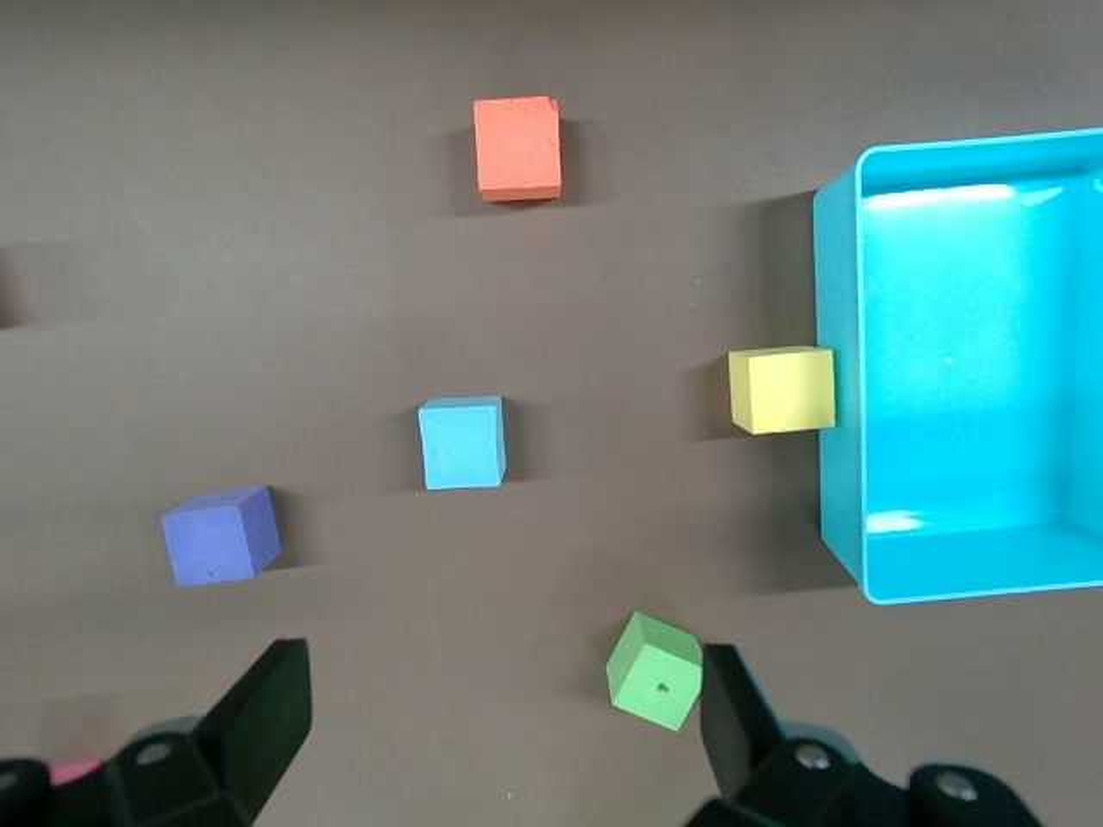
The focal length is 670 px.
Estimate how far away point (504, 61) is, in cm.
51.8
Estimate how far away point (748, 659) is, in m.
0.60
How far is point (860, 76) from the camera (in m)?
0.52
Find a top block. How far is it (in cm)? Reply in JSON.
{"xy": [514, 128], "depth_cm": 47.2}
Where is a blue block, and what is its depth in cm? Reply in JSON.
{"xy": [219, 534], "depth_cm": 51.7}
